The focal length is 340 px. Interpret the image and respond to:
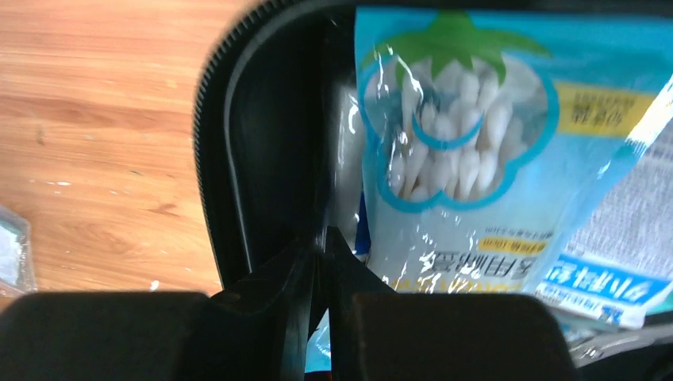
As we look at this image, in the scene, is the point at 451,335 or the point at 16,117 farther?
the point at 16,117

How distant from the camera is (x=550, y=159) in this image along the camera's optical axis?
126 millimetres

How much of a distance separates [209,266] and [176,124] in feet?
0.365

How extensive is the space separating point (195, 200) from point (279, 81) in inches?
4.19

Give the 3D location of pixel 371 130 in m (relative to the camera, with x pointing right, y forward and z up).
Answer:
(0.014, 0.128, 0.022)

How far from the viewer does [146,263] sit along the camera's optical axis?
0.857 ft

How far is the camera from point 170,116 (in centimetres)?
18.0

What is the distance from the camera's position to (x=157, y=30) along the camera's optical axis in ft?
0.509

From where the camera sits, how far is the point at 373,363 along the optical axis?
0.100 feet

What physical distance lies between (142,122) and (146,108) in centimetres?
1.0

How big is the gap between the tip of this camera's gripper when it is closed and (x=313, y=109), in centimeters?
5.4

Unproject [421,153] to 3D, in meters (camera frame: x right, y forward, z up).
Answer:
(0.033, 0.128, 0.013)

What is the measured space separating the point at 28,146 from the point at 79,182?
35 millimetres

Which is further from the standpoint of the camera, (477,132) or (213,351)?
(477,132)

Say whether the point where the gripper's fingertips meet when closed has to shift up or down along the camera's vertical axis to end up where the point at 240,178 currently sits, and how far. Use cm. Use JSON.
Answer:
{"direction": "up", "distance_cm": 2.4}

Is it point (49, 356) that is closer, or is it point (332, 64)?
point (49, 356)

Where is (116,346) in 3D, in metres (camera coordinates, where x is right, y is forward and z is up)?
(-0.020, 0.030, -0.014)

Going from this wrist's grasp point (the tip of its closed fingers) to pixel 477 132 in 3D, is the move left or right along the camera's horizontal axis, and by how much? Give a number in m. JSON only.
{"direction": "right", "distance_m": 0.058}

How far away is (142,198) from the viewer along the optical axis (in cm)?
22.1

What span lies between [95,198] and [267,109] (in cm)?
16.3

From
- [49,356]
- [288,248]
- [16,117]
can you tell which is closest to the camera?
[49,356]

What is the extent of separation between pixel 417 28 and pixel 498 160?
5.6cm

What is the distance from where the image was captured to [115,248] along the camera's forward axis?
0.259 metres

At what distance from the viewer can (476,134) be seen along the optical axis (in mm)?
123

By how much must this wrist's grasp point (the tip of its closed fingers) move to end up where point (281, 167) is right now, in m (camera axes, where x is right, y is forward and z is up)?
(-0.017, 0.004, 0.029)

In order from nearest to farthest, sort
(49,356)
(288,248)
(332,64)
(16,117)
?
1. (49,356)
2. (288,248)
3. (332,64)
4. (16,117)

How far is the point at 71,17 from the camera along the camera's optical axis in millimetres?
160
